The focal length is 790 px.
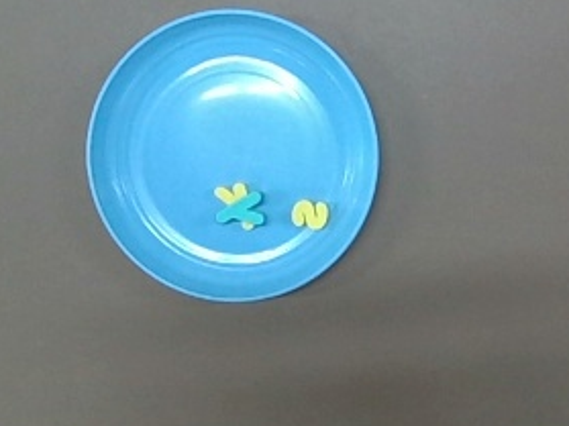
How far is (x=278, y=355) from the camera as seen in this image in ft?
1.882

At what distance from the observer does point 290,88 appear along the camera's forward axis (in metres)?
0.543

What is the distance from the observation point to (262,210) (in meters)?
0.554

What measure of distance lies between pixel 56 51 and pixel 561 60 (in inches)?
13.90

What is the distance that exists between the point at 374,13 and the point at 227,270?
0.672 ft

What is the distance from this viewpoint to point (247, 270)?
1.819ft

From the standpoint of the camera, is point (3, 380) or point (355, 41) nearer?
point (355, 41)

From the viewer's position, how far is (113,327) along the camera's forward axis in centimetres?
58.1

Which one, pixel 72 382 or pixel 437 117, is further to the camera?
pixel 72 382

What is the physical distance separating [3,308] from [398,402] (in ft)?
0.956

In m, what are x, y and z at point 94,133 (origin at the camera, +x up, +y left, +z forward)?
(0.054, 0.127, 0.541)

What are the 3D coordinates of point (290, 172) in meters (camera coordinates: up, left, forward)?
(0.029, -0.005, 0.551)

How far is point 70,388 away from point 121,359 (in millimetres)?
43

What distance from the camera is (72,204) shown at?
573 millimetres

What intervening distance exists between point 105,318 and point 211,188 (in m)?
0.123

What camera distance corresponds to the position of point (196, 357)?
57.9cm

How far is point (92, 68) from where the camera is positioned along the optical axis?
0.559 m

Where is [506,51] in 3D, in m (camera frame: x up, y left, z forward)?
(0.112, -0.154, 0.534)

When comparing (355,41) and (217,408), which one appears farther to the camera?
(217,408)

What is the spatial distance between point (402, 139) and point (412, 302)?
4.56 inches

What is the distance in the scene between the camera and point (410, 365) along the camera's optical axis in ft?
1.858
